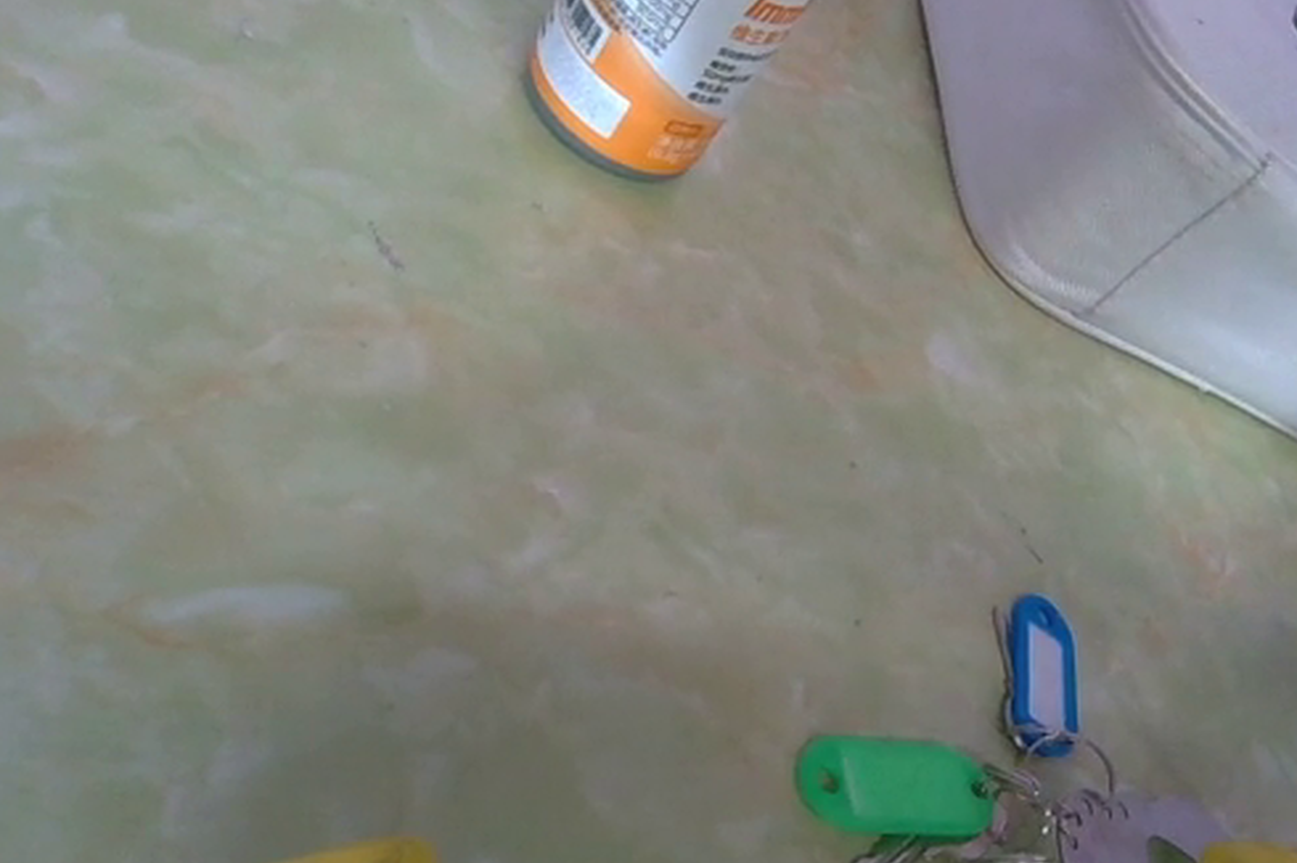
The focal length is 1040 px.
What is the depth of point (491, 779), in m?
0.18
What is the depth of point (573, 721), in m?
0.20
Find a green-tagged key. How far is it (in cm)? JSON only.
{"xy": [858, 782], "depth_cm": 22.0}
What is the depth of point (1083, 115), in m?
0.34
